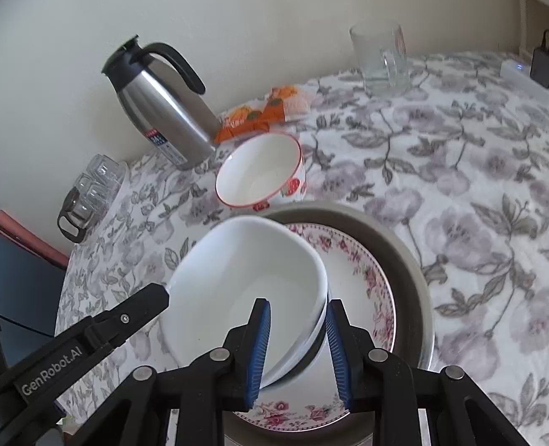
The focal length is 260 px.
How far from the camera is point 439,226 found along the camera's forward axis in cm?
22.3

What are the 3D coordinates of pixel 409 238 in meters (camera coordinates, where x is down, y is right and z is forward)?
(0.014, 0.136, 0.234)

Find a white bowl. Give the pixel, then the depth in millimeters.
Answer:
(244, 278), 187 millimeters

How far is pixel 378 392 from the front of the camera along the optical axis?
0.06 meters

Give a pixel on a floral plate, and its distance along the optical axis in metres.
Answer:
(361, 278), 0.200 metres

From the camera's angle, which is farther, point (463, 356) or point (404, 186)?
point (404, 186)

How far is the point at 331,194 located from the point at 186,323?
218 millimetres

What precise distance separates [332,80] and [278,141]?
0.747 feet

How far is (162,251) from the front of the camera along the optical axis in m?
0.39

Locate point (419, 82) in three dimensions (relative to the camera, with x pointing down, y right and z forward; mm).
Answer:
(-240, 235, 335)

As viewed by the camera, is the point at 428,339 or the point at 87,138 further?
the point at 87,138

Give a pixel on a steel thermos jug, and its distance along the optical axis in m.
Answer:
(160, 106), 0.371 m

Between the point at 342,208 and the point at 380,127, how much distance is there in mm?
176

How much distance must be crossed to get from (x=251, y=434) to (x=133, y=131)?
715 mm

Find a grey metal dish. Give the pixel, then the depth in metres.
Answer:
(408, 253), 0.172 metres

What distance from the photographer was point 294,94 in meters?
0.38

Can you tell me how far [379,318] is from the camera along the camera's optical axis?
0.17m

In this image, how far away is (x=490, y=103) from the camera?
0.26m

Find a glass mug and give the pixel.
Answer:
(382, 57)

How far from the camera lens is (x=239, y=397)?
0.06 meters

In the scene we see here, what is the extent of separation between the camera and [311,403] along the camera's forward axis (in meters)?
0.17

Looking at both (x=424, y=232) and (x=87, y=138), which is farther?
(x=87, y=138)
